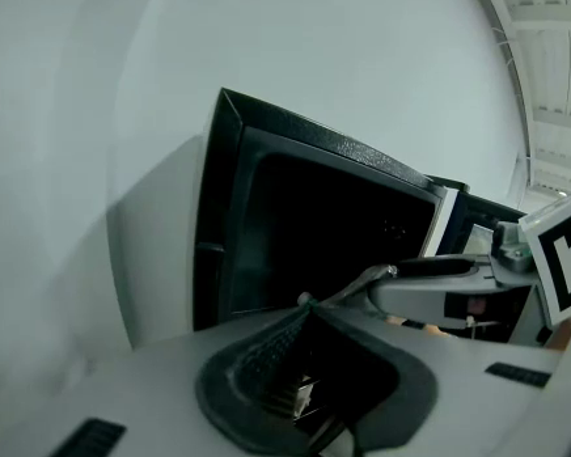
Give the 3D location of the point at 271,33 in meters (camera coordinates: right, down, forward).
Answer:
(-0.047, -0.471, 0.353)

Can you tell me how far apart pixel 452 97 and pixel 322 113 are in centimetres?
84.7

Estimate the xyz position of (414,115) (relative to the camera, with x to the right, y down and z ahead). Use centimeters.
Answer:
(51.4, -45.3, 62.1)

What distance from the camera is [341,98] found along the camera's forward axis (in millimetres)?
493

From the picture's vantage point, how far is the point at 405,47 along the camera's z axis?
486 mm

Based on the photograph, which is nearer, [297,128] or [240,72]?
[297,128]

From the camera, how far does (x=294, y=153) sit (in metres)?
0.148

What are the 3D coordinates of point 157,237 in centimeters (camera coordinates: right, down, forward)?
(-32.2, 2.7, 46.1)

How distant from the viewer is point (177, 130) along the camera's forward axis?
0.384 m

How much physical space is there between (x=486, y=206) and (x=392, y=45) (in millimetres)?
671

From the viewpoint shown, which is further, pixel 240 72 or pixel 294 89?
pixel 294 89

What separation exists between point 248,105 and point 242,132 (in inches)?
0.76

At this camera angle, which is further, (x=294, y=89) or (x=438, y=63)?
(x=438, y=63)

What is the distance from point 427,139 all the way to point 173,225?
1020 millimetres

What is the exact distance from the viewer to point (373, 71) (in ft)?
1.603

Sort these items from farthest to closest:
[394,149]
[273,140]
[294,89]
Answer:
[394,149] > [294,89] > [273,140]

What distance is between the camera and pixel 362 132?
1.855ft

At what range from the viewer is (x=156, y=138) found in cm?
37.3

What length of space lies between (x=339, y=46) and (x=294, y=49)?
0.155m

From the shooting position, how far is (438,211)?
0.946 feet

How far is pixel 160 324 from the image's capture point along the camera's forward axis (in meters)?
0.552

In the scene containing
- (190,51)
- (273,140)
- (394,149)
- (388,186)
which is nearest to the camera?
(273,140)

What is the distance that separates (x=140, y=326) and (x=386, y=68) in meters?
1.171
